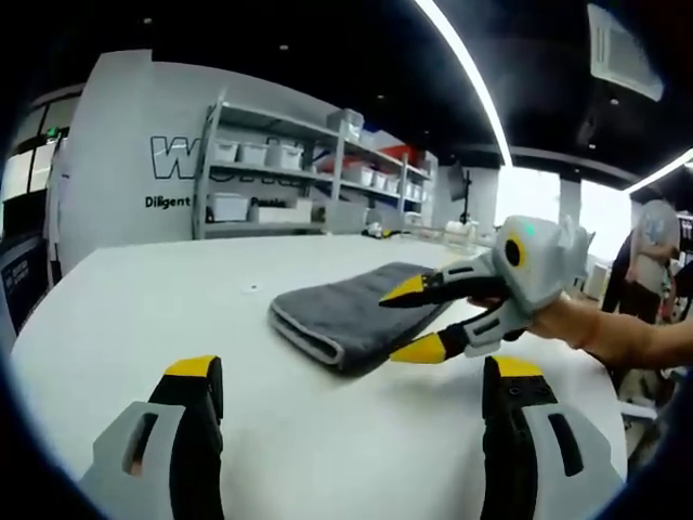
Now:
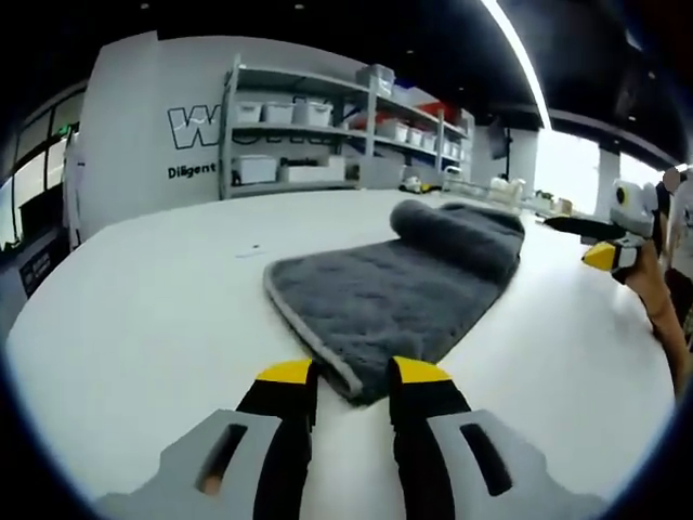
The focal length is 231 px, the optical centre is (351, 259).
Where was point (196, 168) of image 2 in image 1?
[172, 200]
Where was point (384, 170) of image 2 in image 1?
[349, 214]
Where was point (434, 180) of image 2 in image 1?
[395, 225]
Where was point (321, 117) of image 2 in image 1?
[292, 160]
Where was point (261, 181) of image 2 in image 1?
[233, 219]
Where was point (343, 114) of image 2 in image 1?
[313, 156]
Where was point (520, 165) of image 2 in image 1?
[480, 203]
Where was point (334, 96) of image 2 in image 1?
[305, 139]
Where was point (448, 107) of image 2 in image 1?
[413, 150]
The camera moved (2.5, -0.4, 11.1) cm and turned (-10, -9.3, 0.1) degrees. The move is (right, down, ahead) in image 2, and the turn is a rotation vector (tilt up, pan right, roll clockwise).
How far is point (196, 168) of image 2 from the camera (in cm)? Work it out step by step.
Same point in image 1: (172, 200)
Lens distortion: too large to triangulate
Depth ≈ 182.6 cm
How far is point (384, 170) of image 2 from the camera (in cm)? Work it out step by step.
Same point in image 1: (349, 214)
Lens distortion: small
Corrected for the turn = (349, 214) rotated by (10, 9.3, -0.1) degrees = (388, 169)
Shift in x = 388 − 384 = 4 px, too small to triangulate
Depth ≈ 236.3 cm
